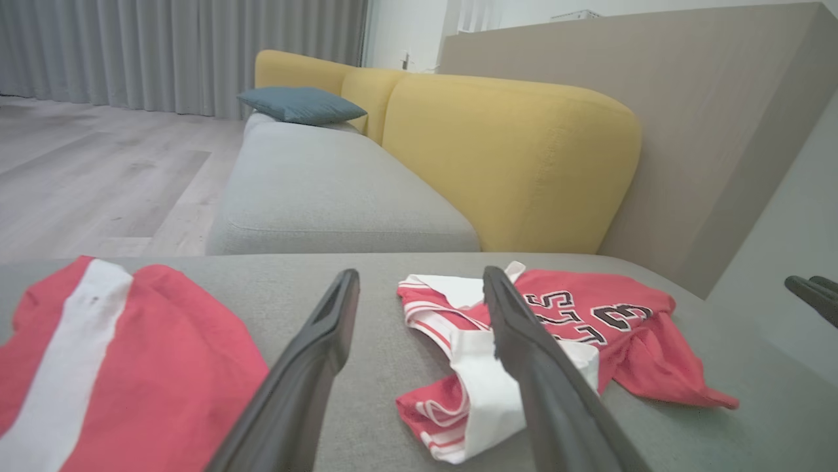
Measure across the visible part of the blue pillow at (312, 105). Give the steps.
Physical span ≈ 56.7 cm
Edges: (246, 104), (358, 107)
Apparent span = sqrt((358 - 246)^2 + (107 - 104)^2) = 112 px
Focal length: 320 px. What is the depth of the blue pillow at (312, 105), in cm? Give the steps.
Depth = focal length * physical span / apparent span = 320 * 56.7 / 112 = 162.0 cm
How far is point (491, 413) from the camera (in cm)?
19.6
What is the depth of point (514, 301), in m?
0.088
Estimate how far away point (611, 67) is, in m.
0.838
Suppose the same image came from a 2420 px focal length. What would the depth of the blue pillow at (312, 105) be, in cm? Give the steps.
Depth = focal length * physical span / apparent span = 2420 * 56.7 / 112 = 1225.1 cm
